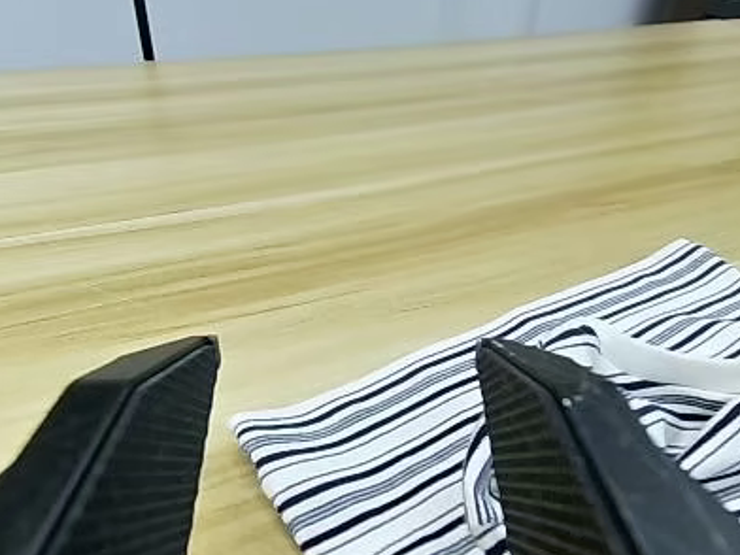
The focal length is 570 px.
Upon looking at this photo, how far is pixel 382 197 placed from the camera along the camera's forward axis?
0.44 metres

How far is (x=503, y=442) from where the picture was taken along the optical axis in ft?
0.28

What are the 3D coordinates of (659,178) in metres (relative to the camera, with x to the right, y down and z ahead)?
(0.236, -0.080, 0.478)

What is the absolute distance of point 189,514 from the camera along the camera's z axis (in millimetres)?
83

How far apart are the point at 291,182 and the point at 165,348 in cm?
37.6

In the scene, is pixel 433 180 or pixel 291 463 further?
pixel 433 180

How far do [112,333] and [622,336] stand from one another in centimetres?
24.0

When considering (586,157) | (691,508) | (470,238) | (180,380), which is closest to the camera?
(691,508)

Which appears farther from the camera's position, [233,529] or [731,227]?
[731,227]

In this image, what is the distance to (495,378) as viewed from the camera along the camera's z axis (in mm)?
89

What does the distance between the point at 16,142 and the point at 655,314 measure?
523 millimetres

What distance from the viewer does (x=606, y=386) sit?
0.228 feet

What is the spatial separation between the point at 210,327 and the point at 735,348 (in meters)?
0.27

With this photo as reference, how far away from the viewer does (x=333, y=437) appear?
22.8 cm

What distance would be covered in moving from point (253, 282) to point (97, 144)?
0.902 feet

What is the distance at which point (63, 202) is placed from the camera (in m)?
0.41

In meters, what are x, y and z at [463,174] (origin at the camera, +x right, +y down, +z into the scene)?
(0.077, -0.083, 0.477)

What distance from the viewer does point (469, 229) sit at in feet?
1.30

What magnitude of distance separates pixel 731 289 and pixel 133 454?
14.12 inches

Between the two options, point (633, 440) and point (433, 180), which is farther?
point (433, 180)

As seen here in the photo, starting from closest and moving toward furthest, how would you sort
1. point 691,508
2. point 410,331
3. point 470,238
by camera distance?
point 691,508 → point 410,331 → point 470,238

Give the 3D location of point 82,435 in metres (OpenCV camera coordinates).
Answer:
(-0.032, 0.017, 0.061)

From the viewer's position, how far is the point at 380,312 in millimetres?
309
